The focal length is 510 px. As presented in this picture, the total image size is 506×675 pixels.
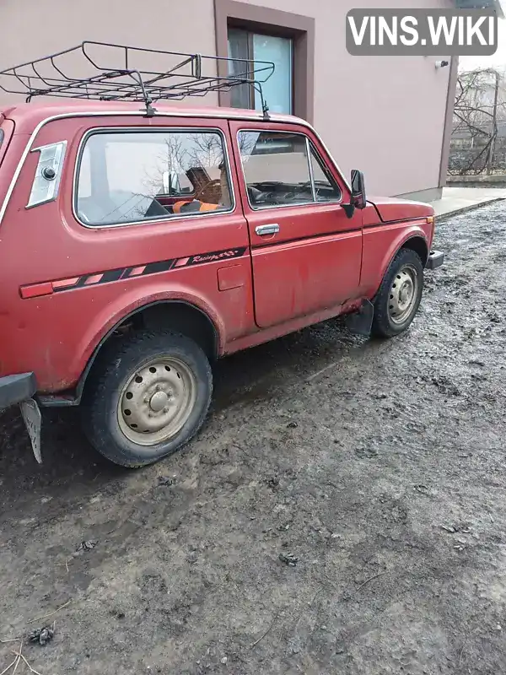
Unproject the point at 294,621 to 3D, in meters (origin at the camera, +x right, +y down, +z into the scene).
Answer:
(0.17, 1.13, 2.05)

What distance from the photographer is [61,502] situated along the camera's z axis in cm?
278

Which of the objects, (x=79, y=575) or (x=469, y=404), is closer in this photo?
(x=79, y=575)

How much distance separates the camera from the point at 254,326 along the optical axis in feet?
11.4

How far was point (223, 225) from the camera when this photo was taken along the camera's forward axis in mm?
3109

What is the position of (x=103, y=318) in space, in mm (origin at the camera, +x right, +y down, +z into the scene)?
(-765, -97, 2623)

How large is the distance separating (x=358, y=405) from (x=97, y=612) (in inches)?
86.4

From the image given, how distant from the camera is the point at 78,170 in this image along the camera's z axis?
2.53 m

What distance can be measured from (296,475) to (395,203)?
2661mm

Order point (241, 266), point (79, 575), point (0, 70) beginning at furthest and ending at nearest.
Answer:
1. point (0, 70)
2. point (241, 266)
3. point (79, 575)

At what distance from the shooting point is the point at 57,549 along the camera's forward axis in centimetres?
246

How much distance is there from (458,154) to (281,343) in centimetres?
1649

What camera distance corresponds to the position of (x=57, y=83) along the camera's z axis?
553cm

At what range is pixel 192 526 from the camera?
257cm

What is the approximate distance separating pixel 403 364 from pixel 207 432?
1.84 meters

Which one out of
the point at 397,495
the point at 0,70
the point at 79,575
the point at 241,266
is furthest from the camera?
the point at 0,70

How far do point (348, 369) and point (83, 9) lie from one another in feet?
15.6

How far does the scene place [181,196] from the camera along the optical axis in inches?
123

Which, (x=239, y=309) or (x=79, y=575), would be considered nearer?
(x=79, y=575)

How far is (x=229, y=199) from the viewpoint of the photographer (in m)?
3.22

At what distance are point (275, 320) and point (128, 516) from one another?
5.31 feet

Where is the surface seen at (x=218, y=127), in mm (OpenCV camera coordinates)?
(-215, -1285, 3148)

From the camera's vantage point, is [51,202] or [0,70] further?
[0,70]
